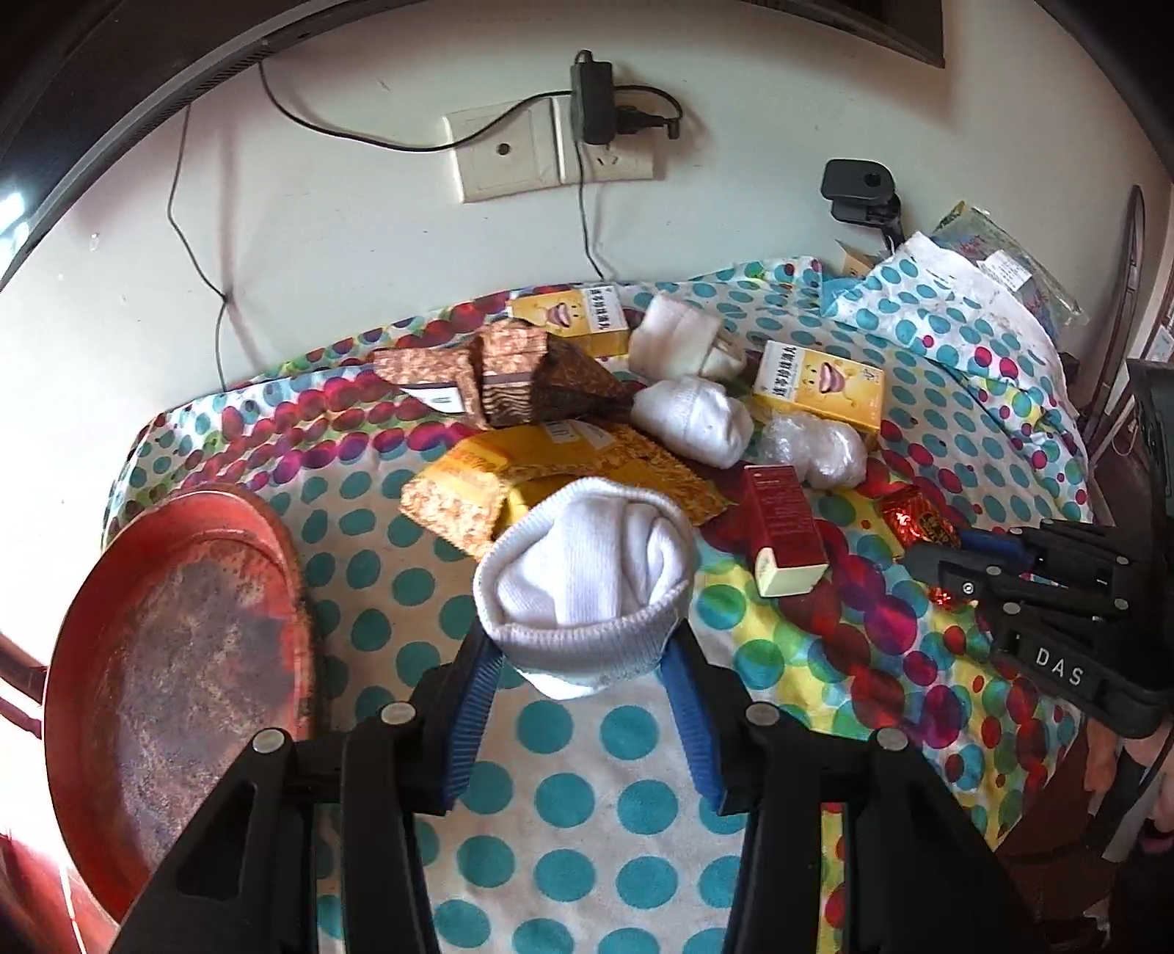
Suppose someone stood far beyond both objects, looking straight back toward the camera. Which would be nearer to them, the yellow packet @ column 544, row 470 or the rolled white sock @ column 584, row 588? the yellow packet
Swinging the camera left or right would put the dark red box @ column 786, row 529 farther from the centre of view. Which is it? left
